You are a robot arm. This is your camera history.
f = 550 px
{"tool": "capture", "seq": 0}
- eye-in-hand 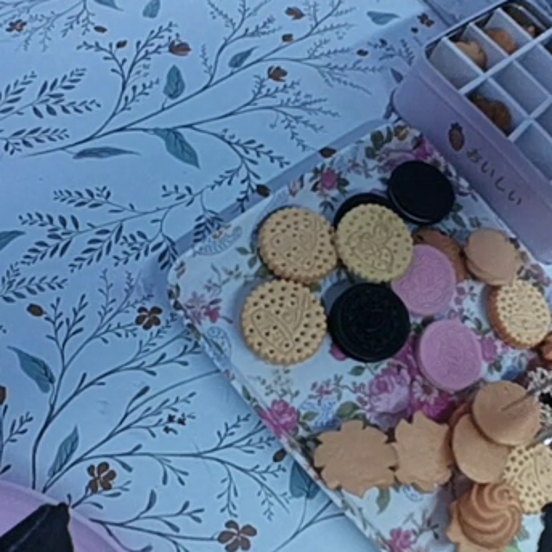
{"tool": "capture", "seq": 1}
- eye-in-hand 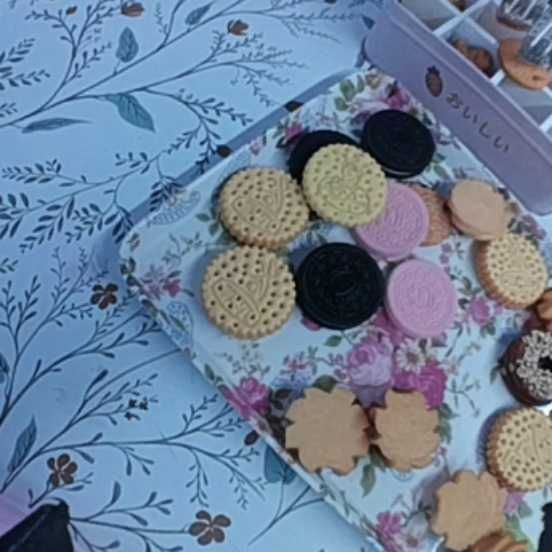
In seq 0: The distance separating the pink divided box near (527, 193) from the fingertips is 31 centimeters.
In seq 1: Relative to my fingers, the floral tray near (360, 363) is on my right.
